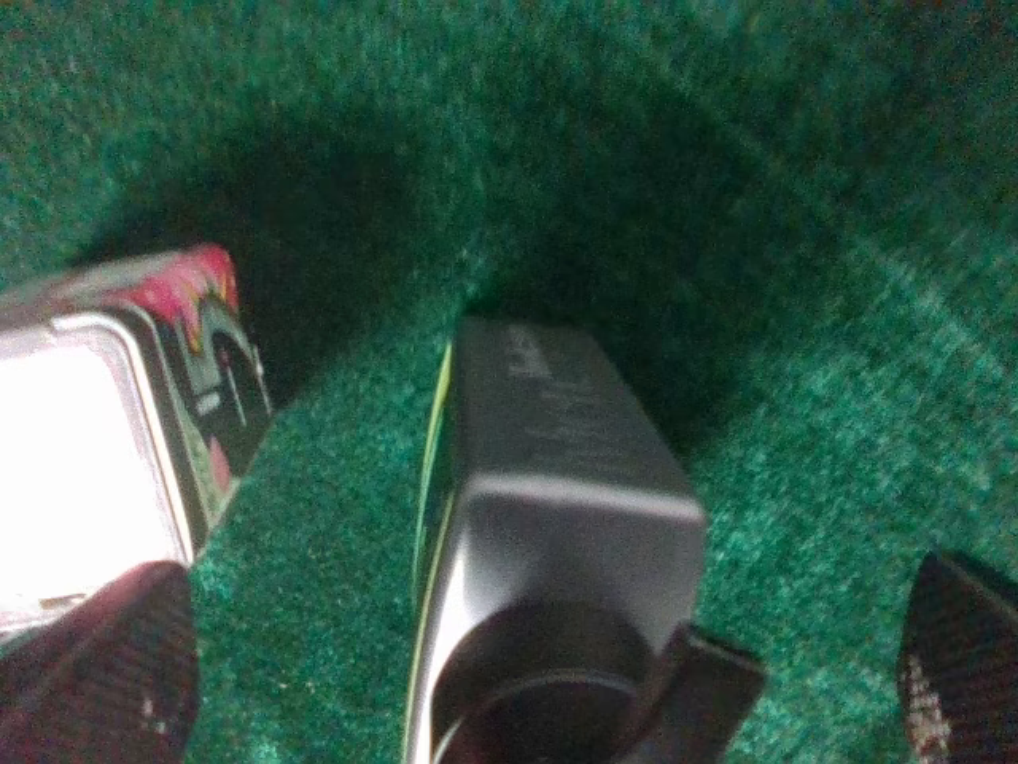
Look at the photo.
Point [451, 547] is 0.100 m above the work surface.
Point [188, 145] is 0.000 m above the work surface.
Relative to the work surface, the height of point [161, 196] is 0.000 m.
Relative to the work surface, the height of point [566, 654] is 0.114 m.
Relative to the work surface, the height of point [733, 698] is 0.134 m.
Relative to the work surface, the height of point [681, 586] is 0.101 m.
